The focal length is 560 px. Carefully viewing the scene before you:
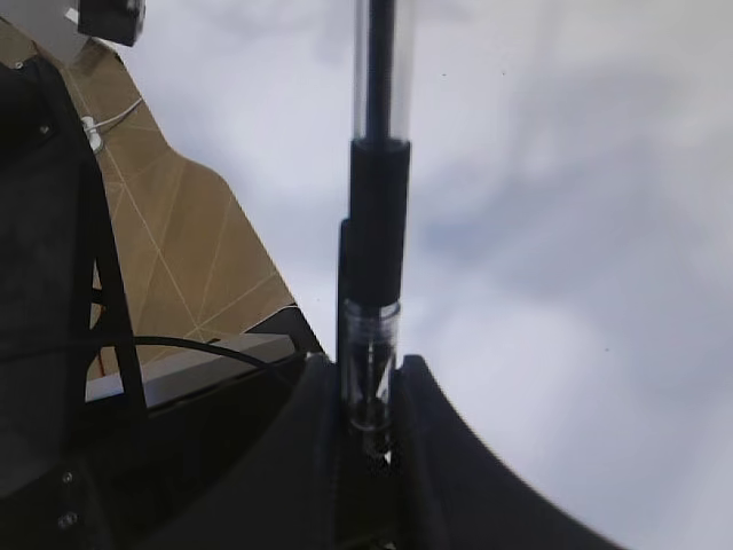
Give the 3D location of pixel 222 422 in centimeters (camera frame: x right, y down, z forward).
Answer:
(-17.5, 20.2, 67.6)

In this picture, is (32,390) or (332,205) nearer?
(332,205)

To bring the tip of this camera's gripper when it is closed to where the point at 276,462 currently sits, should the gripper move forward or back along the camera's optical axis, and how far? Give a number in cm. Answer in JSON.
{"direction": "back", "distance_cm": 4.3}

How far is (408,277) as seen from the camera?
1.235ft

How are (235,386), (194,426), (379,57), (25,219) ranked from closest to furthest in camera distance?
(379,57) < (25,219) < (194,426) < (235,386)

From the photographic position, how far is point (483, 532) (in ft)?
0.202

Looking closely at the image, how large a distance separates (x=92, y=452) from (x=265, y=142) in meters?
0.245

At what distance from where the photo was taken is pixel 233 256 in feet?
4.394

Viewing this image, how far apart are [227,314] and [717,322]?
1.123m

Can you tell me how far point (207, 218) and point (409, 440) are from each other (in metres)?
1.360

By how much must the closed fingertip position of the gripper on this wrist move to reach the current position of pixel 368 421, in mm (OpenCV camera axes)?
(1, 7, -10)

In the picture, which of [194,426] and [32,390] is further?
[194,426]

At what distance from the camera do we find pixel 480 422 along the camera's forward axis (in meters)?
0.343

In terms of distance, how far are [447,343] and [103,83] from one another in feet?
5.075

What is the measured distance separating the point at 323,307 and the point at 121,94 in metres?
1.408

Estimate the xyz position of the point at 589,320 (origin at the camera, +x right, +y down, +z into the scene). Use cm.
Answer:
(13.3, 4.0, 34.2)

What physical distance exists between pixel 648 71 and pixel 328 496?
377 millimetres

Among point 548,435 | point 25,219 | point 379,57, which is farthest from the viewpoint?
point 25,219

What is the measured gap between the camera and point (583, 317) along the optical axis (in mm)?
343

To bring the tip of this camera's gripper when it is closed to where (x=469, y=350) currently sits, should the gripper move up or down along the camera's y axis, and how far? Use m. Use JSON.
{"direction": "down", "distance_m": 0.036}

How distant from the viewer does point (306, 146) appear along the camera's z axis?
1.370 ft

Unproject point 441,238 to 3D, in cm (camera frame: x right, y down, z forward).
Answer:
(4.9, -1.0, 37.7)

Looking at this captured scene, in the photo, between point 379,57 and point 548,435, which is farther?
point 548,435

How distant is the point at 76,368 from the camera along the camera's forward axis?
47.4 centimetres

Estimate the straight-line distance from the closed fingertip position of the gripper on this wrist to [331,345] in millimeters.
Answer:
261

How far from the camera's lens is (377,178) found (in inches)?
3.72

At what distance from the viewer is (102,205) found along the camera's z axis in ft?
1.543
